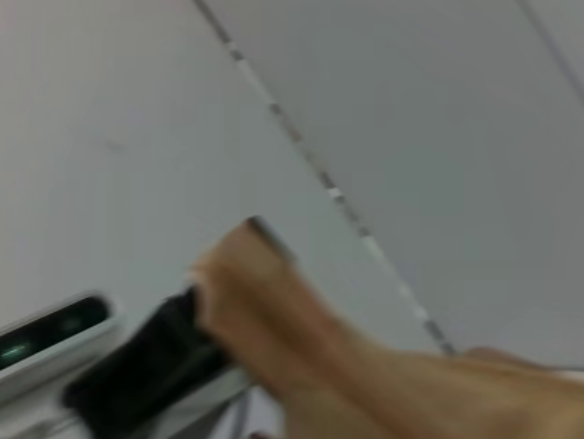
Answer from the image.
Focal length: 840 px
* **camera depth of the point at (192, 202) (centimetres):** 89.7
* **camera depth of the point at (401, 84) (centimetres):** 72.2
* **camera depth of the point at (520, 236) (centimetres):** 72.3
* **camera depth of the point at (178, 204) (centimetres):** 89.2
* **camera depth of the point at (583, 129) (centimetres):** 59.3
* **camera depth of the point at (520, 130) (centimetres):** 64.4
